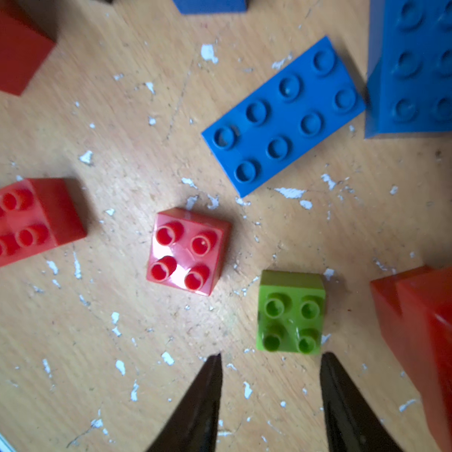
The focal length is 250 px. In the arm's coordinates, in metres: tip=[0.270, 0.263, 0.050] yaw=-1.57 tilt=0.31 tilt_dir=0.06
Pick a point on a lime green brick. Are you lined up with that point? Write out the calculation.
Lime green brick: pixel (291, 303)
Where the gripper would land: (266, 330)
Error right in the picture ≈ 0.011 m
Error up in the picture ≈ 0.012 m
Picture right, in the arm's axes = (cos(yaw), sin(yaw)) = (cos(-1.57), sin(-1.57)) = (0.001, -1.000)
Picture up, in the arm's axes = (-sin(yaw), cos(yaw)) = (1.000, 0.001)
Move = error right * picture right + error up * picture up = 0.011 * (0.001, -1.000) + 0.012 * (1.000, 0.001) = (0.012, -0.011) m
New position = tip + move = (0.270, 0.263) + (0.012, -0.011) = (0.282, 0.252) m
Distance to move = sqrt(0.012^2 + (-0.011)^2) = 0.016 m
Lined up (within 0.02 m)? 0.016 < 0.02, so yes
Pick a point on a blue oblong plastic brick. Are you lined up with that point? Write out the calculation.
Blue oblong plastic brick: pixel (309, 101)
Where the gripper would land: (266, 330)
Error right in the picture ≈ 0.017 m
Error up in the picture ≈ 0.095 m
Picture right, in the arm's axes = (cos(yaw), sin(yaw)) = (cos(-1.57), sin(-1.57)) = (0.001, -1.000)
Picture up, in the arm's axes = (-sin(yaw), cos(yaw)) = (1.000, 0.001)
Move = error right * picture right + error up * picture up = 0.017 * (0.001, -1.000) + 0.095 * (1.000, 0.001) = (0.095, -0.017) m
New position = tip + move = (0.270, 0.263) + (0.095, -0.017) = (0.365, 0.246) m
Distance to move = sqrt(0.095^2 + (-0.017)^2) = 0.097 m
Lined up (within 0.02 m)? 0.097 >= 0.02, so no
